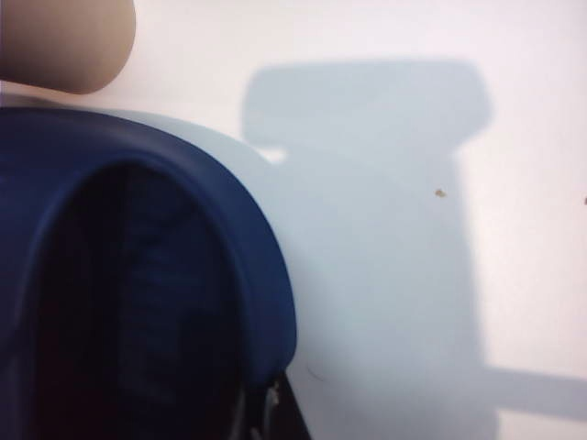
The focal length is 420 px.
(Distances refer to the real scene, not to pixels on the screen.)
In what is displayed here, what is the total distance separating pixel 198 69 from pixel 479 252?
12.3cm

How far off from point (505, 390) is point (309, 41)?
0.444 ft

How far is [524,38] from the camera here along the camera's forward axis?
130 millimetres

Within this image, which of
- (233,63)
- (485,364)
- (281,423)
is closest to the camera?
(281,423)

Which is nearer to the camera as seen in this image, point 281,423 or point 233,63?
point 281,423

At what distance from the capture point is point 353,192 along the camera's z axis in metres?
0.15

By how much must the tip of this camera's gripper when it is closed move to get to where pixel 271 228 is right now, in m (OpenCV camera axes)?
(-0.001, -0.033, 0.059)

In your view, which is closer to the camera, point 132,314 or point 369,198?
point 369,198

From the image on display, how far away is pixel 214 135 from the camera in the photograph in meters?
0.16

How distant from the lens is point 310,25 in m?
0.15

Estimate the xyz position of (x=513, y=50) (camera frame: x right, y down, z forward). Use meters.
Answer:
(0.067, -0.052, 0.131)

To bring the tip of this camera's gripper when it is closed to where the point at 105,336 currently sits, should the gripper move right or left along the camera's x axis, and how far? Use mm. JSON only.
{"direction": "left", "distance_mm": 72}

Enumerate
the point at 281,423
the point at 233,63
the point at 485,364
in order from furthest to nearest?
the point at 233,63, the point at 485,364, the point at 281,423

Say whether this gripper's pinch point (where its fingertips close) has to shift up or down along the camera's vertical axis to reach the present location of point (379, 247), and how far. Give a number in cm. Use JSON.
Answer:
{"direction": "up", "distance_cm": 2.7}

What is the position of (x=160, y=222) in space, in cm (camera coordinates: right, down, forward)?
(-5.5, 0.1, 16.7)

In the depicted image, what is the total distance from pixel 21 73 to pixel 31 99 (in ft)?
0.20

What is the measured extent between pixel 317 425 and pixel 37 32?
158mm

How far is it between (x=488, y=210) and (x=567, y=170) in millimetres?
25

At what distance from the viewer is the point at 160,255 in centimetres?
16.8

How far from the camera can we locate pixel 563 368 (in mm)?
131

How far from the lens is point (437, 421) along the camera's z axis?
5.62 inches

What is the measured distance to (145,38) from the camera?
16.9cm

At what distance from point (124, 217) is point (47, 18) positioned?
3.02 inches

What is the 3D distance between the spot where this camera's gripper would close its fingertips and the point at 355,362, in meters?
0.06

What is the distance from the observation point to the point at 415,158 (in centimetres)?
14.1

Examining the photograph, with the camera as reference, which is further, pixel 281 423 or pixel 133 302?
pixel 133 302

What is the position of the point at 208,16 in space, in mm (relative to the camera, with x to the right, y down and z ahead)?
(-35, -77, 161)
